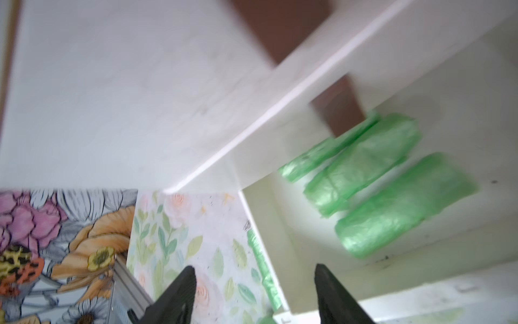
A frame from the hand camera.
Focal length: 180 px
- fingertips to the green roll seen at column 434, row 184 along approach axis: 5cm
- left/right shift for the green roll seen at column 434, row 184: Right: 13cm
